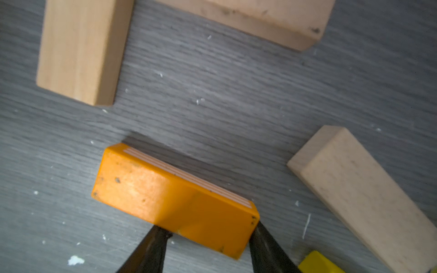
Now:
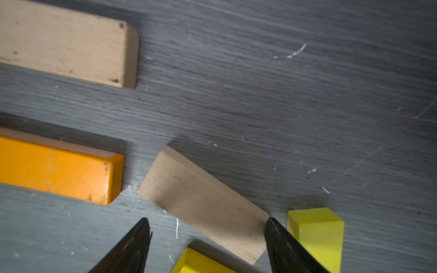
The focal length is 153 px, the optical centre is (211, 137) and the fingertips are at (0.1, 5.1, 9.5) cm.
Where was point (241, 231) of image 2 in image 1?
[410, 241]
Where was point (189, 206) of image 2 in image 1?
[357, 201]
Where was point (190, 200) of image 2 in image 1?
[362, 191]
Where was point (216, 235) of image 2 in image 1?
[378, 241]
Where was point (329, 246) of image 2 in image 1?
out of view
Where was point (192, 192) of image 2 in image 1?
[367, 183]
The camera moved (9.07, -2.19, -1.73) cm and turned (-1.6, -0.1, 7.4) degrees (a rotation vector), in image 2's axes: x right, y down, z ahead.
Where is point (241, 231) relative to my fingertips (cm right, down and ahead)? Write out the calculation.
Same point in image 1: (410, 241)
Lens distortion: small
With the camera's turn undone = (410, 241) rotated by (1.6, 0.1, -7.4) degrees = (419, 209)
Parallax in x = 419 - 241 = 178 px
Pixels from centre = 419 - 211 = 208 px
Depth = (focal length × move right - pixels from centre × move ahead) / parallax = (153 × 9.07 - 208 × (-1.73)) / 178 = (1387.71 - (-359.84)) / 178 = 1747.55 / 178 = 9.8 cm
Right of the camera ≈ 1.9 cm
Down from the camera ≈ 5.6 cm
From the fingertips = (right, down, depth) - fingertips = (1.9, 5.6, 9.8) - (0.1, 5.1, 9.5) = (1.8, 0.5, 0.3) cm
Would the fingertips close on that exact spot? yes
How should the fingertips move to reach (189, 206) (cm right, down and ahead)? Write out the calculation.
Same point in image 1: (357, 201)
Lens distortion: small
With the camera's turn undone = (357, 201) rotated by (1.6, 0.1, -7.4) degrees = (363, 177)
Parallax in x = 363 - 189 = 174 px
Pixels from centre = 363 - 211 = 152 px
Depth = (focal length × move right - pixels from centre × move ahead) / parallax = (153 × 9.07 - 152 × (-1.73)) / 174 = (1387.71 - (-262.96)) / 174 = 1650.67 / 174 = 9.5 cm
Right of the camera ≈ -1.4 cm
Down from the camera ≈ 4.0 cm
From the fingertips = (right, down, depth) - fingertips = (-1.4, 4.0, 9.5) - (0.1, 5.1, 9.5) = (-1.5, -1.1, 0.0) cm
Would the fingertips close on that exact spot? yes
